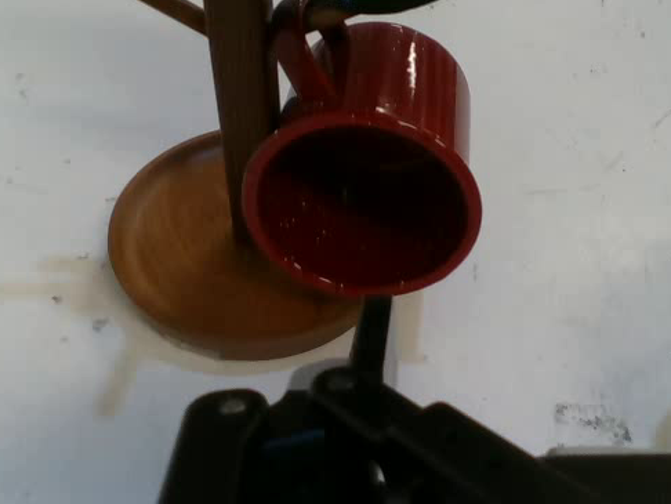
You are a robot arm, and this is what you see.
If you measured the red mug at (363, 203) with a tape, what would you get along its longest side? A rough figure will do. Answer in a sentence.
Taking its longest dimension, the red mug at (363, 203) measures about 5 inches.
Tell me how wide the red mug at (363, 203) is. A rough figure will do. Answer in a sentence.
The red mug at (363, 203) is roughly 3 inches across.
